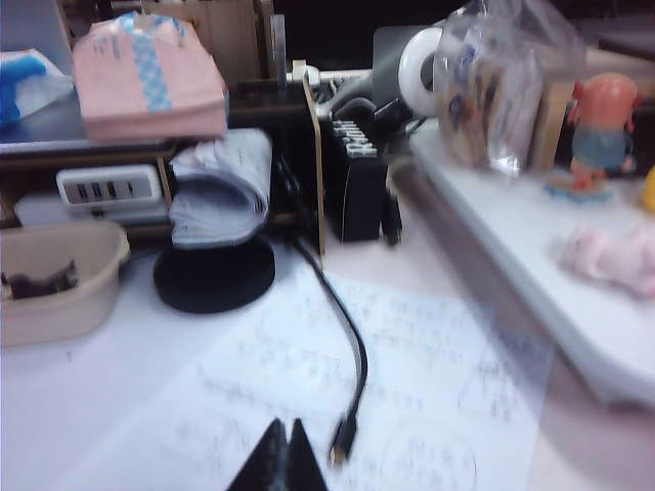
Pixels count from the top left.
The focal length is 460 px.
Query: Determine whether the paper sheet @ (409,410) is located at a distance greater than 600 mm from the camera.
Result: no
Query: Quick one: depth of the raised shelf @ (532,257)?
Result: ~322 mm
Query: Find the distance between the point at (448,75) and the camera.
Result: ~447 mm
